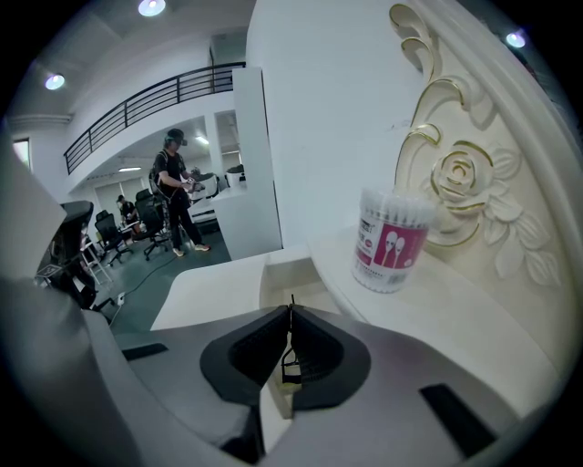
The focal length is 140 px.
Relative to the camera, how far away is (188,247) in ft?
7.072

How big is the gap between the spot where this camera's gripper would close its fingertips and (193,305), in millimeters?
218

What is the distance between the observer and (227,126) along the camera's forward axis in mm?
2689

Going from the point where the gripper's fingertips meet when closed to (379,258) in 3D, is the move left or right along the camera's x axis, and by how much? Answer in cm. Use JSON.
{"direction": "right", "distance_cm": 7.1}

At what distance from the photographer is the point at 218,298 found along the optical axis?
222 mm

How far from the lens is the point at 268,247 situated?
1505 millimetres

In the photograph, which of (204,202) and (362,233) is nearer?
(362,233)

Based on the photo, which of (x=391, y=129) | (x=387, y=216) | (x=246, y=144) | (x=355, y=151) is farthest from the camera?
(x=246, y=144)

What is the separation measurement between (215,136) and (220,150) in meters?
0.309

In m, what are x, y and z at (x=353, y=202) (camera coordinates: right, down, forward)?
(0.141, -0.073, 0.287)

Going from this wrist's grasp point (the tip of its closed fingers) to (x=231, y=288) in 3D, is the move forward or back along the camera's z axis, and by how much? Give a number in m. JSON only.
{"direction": "forward", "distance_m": 0.137}

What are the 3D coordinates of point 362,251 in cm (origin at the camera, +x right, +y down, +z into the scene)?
(5.7, 1.3, 10.2)

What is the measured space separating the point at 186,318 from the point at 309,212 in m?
0.520

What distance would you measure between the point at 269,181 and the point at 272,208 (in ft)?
0.835

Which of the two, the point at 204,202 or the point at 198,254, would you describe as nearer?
the point at 204,202

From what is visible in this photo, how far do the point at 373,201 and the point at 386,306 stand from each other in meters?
0.082

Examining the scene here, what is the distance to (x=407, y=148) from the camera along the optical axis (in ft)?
0.386

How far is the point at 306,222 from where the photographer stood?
0.624 metres

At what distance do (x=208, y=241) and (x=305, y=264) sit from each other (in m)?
2.646

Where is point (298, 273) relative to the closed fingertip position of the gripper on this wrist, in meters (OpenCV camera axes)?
(0.017, 0.003, 0.088)

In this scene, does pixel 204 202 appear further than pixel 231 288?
Yes

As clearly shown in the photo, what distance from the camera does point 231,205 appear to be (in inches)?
47.65

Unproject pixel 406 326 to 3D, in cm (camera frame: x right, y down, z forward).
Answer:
(8.5, 6.7, 7.2)

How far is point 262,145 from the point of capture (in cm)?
103.9

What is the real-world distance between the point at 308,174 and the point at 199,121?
141.63 inches

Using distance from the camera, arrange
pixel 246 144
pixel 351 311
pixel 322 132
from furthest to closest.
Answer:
pixel 246 144 → pixel 322 132 → pixel 351 311

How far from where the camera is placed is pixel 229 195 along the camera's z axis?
4.059ft
